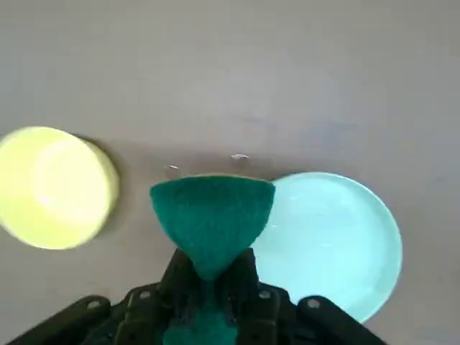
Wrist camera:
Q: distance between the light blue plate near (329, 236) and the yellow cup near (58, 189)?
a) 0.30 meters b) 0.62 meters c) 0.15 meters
a) 0.30 meters
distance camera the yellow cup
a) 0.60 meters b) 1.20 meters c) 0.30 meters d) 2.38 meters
c) 0.30 meters
